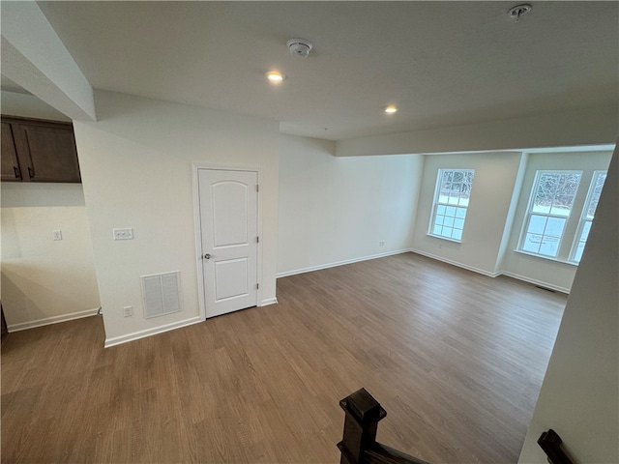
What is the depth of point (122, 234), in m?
2.617
